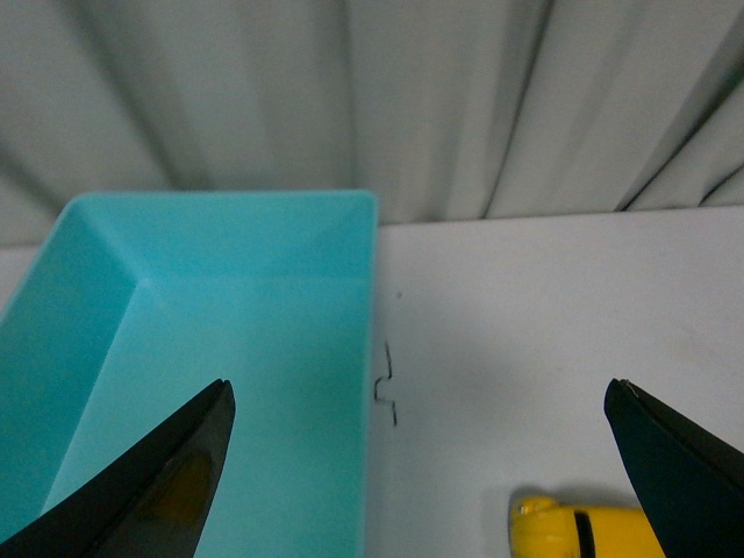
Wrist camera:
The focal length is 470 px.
Please estimate how far the turquoise plastic bin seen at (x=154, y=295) lies ahead of the gripper tips along its pointing axis. Reply in plain English. That'd be 11.4 inches.
How far do the fingertips need to slide left or right to match up with the turquoise plastic bin? Reply in plain English. 8.3 inches left or so.
